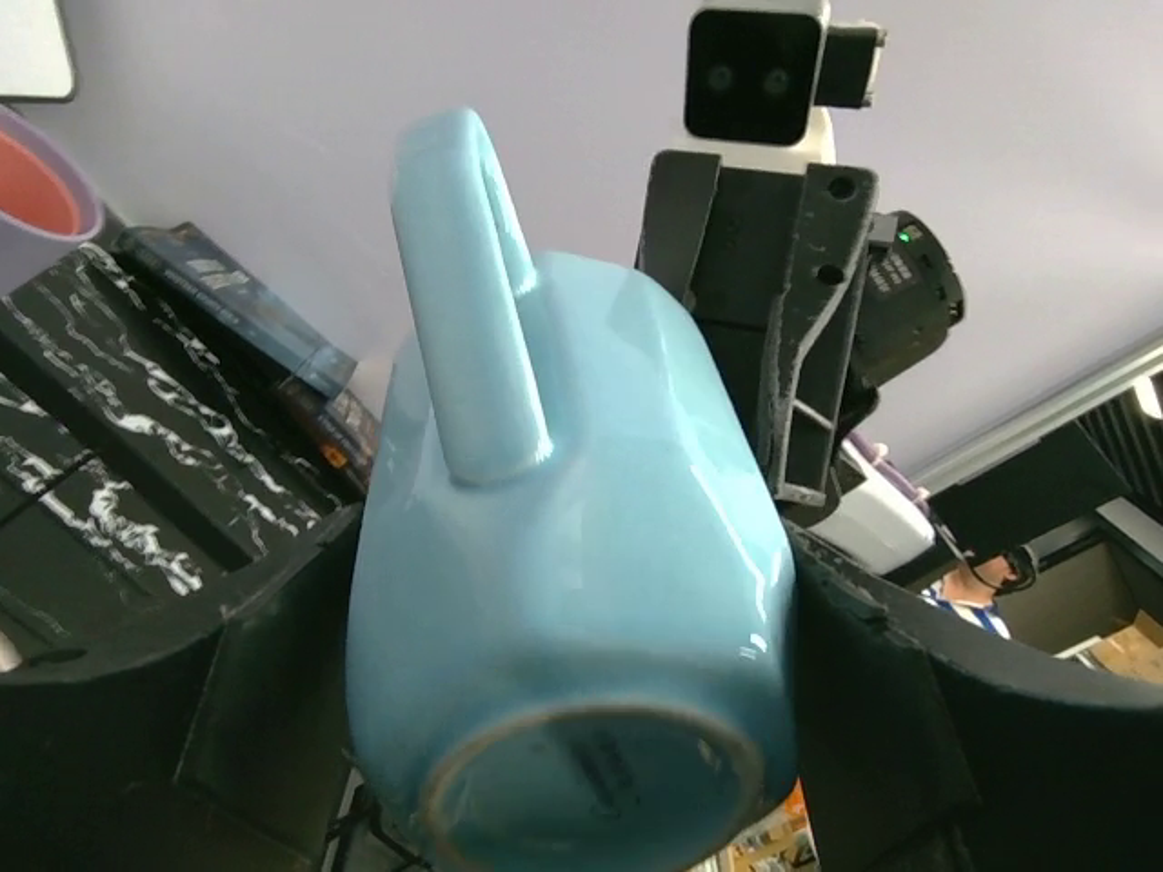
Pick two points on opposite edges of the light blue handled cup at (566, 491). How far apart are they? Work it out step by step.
Actual span ≈ 6.1 cm
Edge pixels: (371, 491), (765, 491)
Apparent span = 765 - 371 = 394 px
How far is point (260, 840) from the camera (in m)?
0.09
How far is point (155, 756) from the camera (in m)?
0.07
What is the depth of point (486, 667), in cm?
8.3
